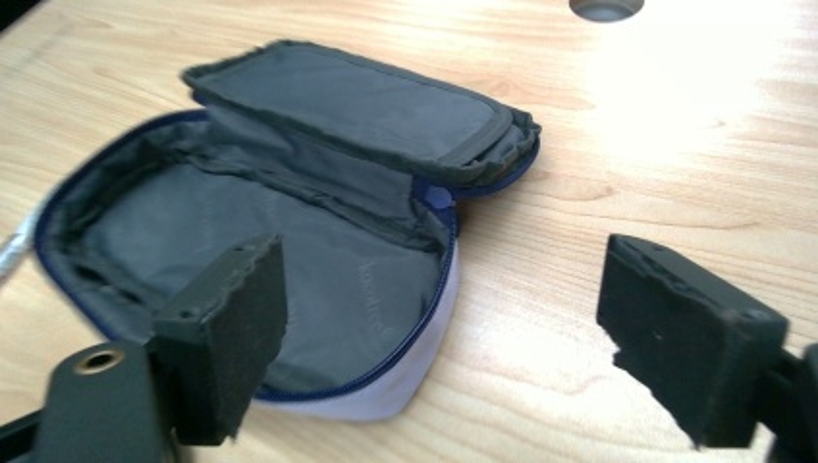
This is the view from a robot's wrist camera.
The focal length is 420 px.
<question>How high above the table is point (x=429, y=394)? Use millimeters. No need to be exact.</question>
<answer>0</answer>
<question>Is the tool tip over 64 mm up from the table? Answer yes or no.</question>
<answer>Yes</answer>
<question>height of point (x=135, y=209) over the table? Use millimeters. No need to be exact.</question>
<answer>15</answer>
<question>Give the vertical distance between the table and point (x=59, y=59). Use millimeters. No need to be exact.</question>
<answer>0</answer>
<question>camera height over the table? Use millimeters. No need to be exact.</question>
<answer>195</answer>
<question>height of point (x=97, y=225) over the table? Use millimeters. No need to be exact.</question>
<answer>22</answer>
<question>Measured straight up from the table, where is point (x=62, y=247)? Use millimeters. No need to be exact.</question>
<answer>34</answer>
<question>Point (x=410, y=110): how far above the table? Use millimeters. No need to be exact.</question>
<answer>32</answer>
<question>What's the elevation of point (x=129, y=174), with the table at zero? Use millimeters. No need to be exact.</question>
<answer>25</answer>
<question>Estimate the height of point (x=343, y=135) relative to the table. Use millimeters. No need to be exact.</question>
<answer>53</answer>
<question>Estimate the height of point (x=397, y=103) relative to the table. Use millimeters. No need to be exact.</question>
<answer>32</answer>
